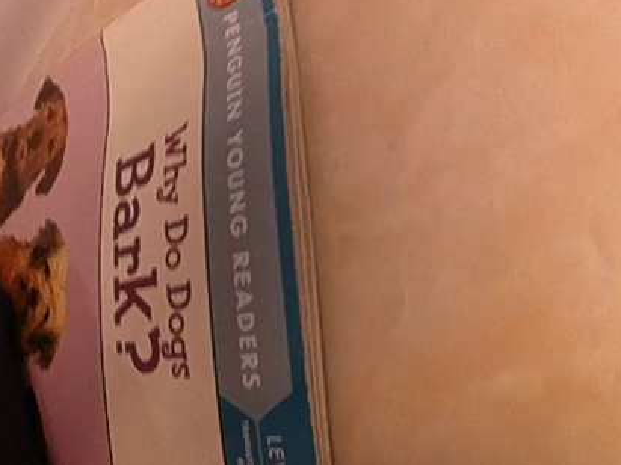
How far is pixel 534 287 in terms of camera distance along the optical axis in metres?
0.083

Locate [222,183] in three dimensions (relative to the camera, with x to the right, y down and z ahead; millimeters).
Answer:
(-19, -11, 115)

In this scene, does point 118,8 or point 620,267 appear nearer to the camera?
point 620,267

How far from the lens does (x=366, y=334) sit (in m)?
0.099

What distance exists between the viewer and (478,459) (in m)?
0.083

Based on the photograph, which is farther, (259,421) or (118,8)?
(118,8)

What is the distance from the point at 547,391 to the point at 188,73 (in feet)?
0.351

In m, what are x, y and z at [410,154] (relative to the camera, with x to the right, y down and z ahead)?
(0.019, -0.015, 0.099)

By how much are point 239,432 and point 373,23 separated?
0.298ft

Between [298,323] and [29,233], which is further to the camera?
[29,233]

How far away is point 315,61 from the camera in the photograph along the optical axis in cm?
11.5

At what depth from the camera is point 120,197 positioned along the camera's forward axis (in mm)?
135

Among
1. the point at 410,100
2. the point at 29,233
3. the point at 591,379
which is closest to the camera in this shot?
the point at 591,379

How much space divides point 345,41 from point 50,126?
0.110 m

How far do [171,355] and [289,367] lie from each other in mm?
32

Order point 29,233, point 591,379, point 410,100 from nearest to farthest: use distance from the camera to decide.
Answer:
point 591,379 < point 410,100 < point 29,233

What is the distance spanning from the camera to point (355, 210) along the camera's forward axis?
10.4 cm

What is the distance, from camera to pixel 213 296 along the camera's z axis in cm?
11.3

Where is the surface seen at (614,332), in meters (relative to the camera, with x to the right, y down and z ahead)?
(0.048, 0.016, 0.075)

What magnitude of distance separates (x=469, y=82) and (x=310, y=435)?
73 millimetres

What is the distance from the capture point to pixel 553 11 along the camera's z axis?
0.285 ft

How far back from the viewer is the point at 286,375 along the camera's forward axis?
0.102 meters

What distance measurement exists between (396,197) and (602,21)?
0.169ft
